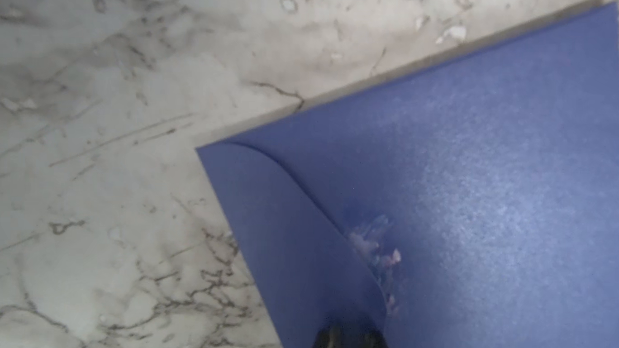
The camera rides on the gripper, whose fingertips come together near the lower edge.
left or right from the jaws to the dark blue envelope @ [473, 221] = Right
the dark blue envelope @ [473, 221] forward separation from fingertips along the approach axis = 1.2 cm
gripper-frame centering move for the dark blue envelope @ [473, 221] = 3.7 cm right; 3.4 cm up
